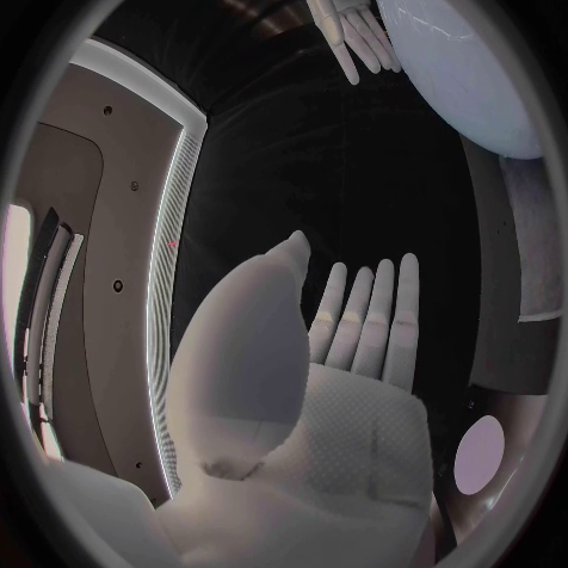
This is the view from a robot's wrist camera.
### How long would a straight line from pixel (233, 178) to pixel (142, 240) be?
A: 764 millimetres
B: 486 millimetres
A

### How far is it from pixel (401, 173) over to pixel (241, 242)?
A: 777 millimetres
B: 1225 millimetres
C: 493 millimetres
A

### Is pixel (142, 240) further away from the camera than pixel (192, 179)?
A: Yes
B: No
B

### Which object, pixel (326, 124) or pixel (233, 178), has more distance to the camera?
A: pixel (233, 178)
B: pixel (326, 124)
A

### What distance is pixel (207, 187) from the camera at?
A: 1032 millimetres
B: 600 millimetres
A

